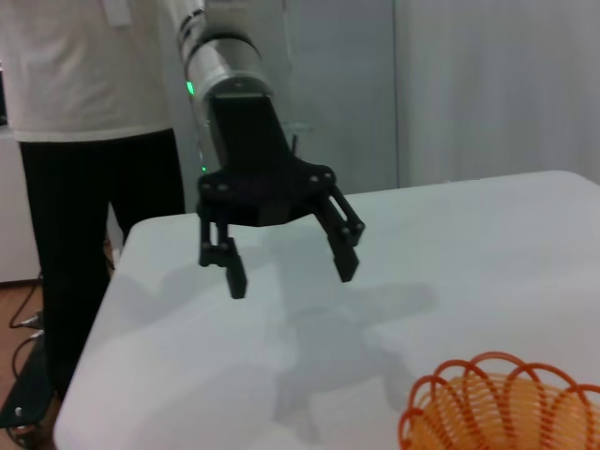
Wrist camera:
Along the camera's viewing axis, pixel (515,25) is 98.0 cm out.
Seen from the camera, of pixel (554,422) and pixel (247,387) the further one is pixel (247,387).
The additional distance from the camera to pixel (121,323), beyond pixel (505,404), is 18.5 cm.
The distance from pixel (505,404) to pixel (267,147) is 20.4 cm.
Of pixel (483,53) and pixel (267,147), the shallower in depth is pixel (267,147).
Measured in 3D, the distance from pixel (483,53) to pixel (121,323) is 89.5 cm.
